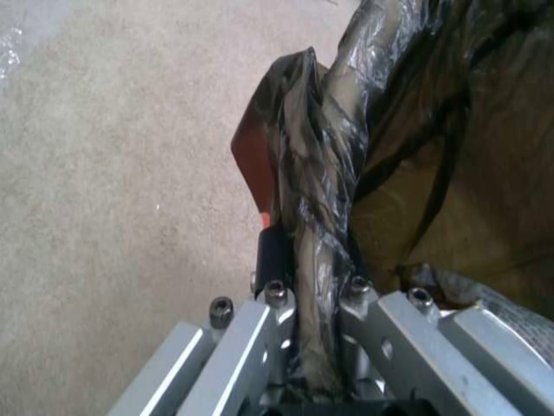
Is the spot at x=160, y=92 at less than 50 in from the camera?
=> Yep
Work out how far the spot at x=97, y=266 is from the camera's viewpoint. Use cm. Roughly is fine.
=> 41 cm
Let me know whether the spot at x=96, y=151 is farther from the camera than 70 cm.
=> Nope
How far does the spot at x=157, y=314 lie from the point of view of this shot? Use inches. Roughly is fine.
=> 16 in
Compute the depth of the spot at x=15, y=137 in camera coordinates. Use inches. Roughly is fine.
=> 17 in
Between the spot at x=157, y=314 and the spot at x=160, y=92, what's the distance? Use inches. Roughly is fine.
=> 13 in
